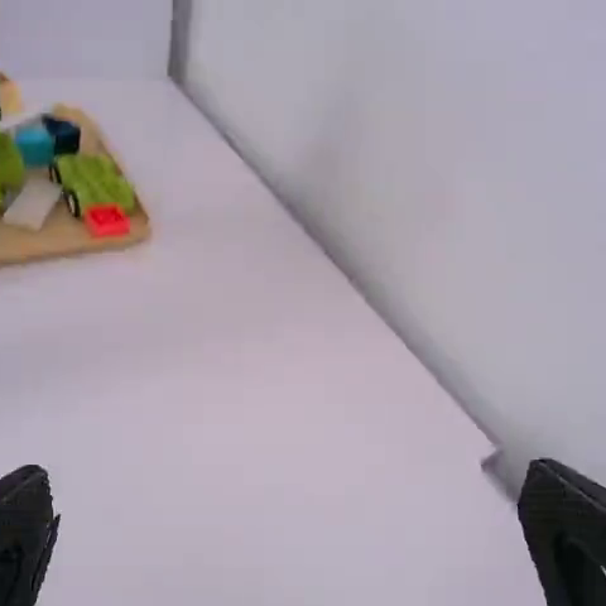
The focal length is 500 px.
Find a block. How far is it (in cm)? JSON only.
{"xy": [105, 221], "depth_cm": 46.8}
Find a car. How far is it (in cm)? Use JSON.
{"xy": [91, 182], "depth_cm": 50.1}
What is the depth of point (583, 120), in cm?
33.8
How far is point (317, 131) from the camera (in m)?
0.567
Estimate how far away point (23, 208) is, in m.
0.463
